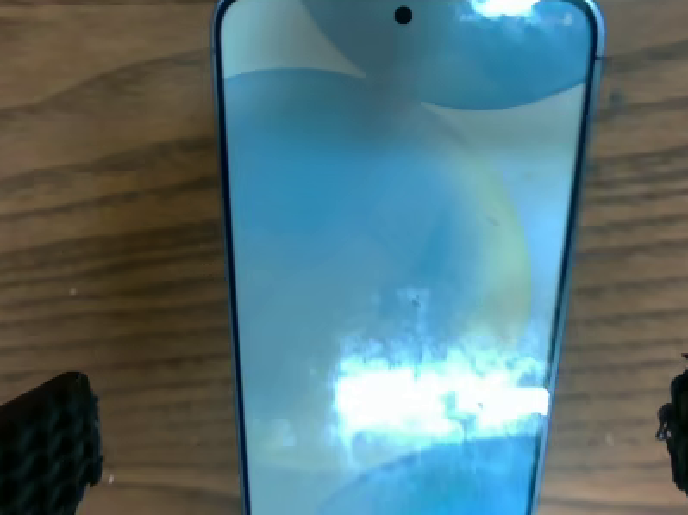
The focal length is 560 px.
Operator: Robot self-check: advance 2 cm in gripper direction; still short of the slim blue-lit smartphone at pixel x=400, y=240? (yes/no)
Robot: Yes.
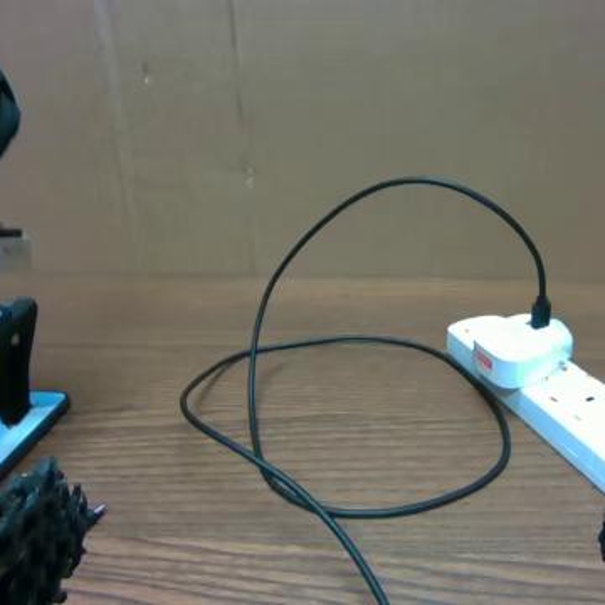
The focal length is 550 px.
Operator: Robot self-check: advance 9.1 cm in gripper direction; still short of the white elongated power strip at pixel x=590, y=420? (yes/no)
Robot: Yes.
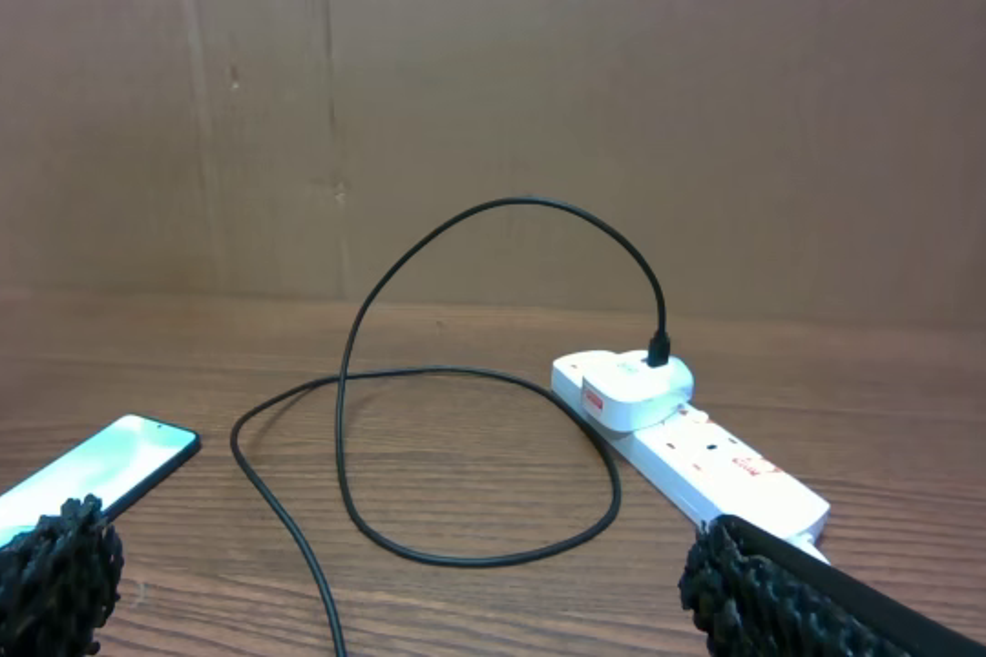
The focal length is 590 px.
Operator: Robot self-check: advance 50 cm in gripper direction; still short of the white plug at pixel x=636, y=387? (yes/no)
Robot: No.
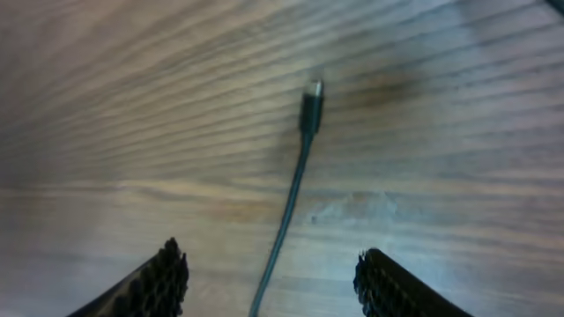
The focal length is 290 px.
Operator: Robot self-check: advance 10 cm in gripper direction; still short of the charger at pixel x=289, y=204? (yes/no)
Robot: No.
